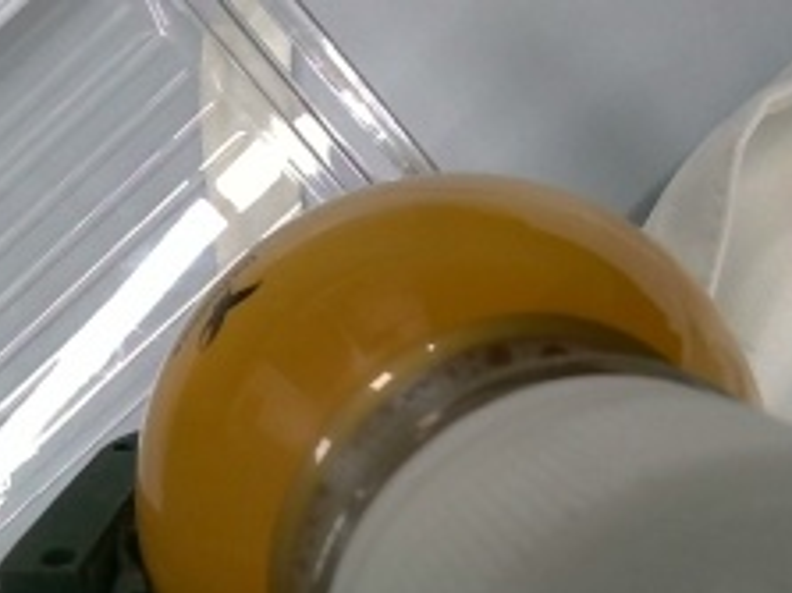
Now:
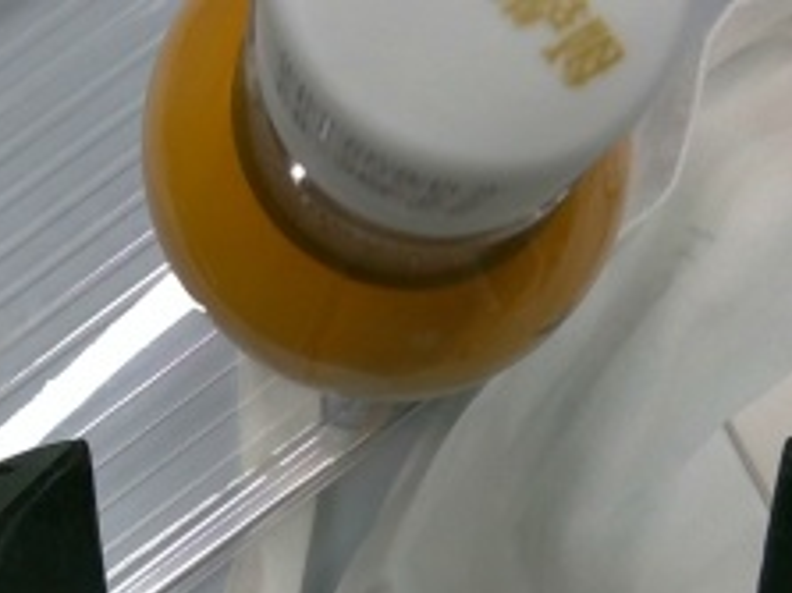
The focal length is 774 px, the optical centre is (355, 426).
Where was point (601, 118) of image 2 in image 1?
moved
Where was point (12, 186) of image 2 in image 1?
out of view
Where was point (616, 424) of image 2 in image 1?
hidden
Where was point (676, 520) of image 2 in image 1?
hidden
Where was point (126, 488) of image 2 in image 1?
out of view
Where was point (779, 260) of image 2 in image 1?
out of view
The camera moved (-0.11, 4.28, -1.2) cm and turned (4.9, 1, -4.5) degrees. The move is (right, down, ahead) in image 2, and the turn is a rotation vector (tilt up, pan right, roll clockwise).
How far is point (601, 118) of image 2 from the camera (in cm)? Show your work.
Same point in image 1: it moved, so can't triangulate
Depth ≈ 5.3 cm
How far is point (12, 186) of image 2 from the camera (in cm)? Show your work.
Same point in image 1: out of view, so can't triangulate
Depth ≈ 20.9 cm
